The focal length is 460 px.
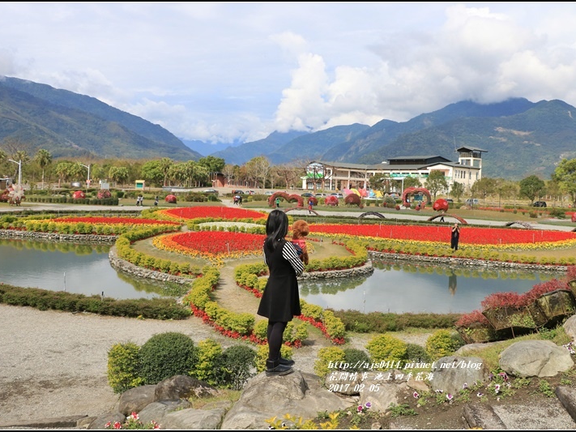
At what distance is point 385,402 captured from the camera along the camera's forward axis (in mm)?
6135

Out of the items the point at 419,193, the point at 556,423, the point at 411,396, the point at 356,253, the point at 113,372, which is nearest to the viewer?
the point at 556,423

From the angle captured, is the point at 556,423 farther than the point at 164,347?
No

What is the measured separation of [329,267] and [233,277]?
15.5 ft

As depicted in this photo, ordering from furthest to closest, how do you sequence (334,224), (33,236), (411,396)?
(334,224)
(33,236)
(411,396)

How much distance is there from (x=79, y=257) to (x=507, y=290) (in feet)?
72.8

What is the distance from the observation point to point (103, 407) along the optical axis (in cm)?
837

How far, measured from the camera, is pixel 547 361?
20.7 feet

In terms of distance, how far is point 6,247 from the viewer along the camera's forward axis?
1129 inches

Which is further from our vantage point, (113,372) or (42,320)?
(42,320)

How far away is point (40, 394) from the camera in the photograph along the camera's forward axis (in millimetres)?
8887

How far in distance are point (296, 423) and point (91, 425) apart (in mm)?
3250

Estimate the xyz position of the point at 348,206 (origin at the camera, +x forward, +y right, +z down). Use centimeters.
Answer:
(6363, 838, -133)

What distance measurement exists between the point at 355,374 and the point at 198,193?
207 ft

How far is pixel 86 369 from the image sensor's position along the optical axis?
10154 mm

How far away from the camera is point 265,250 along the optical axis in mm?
6732

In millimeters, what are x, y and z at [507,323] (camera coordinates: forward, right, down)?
(9264, 4440, 2179)

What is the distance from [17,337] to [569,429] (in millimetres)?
12324

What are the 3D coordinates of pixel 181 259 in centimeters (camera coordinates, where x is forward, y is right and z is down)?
(2320, -532, 218)

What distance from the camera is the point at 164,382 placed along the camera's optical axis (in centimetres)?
779

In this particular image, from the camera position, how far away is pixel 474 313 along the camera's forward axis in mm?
10108

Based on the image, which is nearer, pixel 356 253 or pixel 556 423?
pixel 556 423

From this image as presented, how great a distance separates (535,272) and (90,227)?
2779cm
